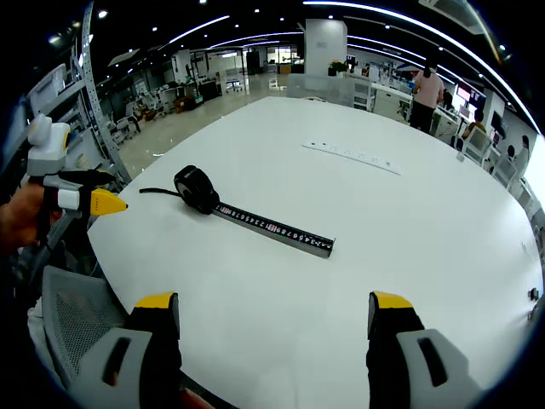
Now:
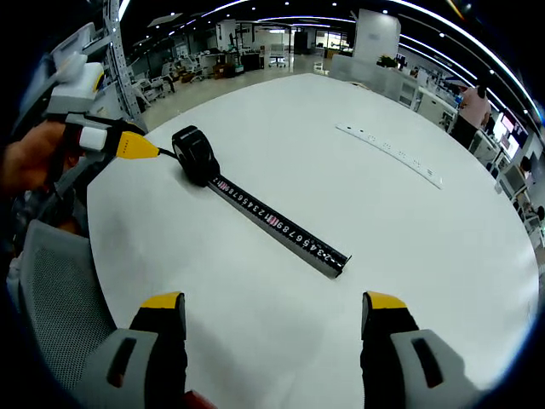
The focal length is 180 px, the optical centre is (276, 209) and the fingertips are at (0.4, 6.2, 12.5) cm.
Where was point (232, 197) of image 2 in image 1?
[235, 217]
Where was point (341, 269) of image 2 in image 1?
[330, 249]
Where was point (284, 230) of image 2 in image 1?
[283, 232]
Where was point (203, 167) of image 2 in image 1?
[206, 198]
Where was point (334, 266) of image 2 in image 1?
[325, 248]
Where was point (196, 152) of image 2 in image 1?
[200, 187]
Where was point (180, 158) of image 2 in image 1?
[185, 195]
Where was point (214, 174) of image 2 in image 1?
[216, 202]
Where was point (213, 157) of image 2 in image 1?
[213, 189]
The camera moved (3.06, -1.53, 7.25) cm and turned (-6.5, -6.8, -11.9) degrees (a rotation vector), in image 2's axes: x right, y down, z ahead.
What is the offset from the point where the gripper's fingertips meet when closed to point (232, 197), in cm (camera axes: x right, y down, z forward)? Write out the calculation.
Same point in image 1: (235, 217)
Lens distortion: small
Without the rotation = (235, 217) rotated by (6.5, 6.8, 11.9) degrees = (258, 190)
Shift in x = 258 - 232 = 26 px
Pixels from centre = 258 - 276 = -18 px
Depth = (focal length * move right - pixels from centre * move ahead) / shift = (180 * 3.06 - (-18) * 7.25) / 26 = (550.8 - (-130.5)) / 26 = 681.3 / 26 = 26.2 cm
Right of the camera: about -6.6 cm
Down from the camera: about -1.8 cm
Offset = (right, down, depth) - fingertips = (-6.6, -1.8, 26.2) - (0.4, 6.2, 12.5) = (-7.0, -8.0, 13.7) cm
Between the fingers? no
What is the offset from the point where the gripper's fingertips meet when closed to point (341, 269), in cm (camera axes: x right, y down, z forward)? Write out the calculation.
Same point in image 1: (330, 249)
Lens distortion: too large to triangulate
Depth by eye: about 18.3 cm
Right of the camera: about 7.2 cm
Down from the camera: about 6.7 cm
Offset = (right, down, depth) - fingertips = (7.2, 6.7, 18.3) - (0.4, 6.2, 12.5) = (6.8, 0.5, 5.8) cm
Between the fingers? no
